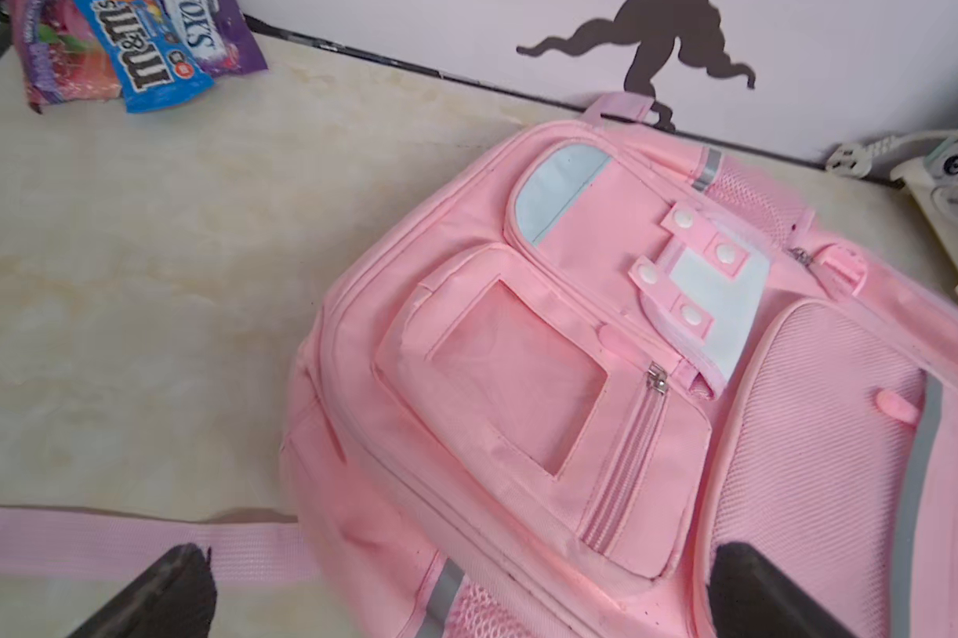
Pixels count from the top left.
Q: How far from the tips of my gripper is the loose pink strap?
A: Approximately 25.9 centimeters.
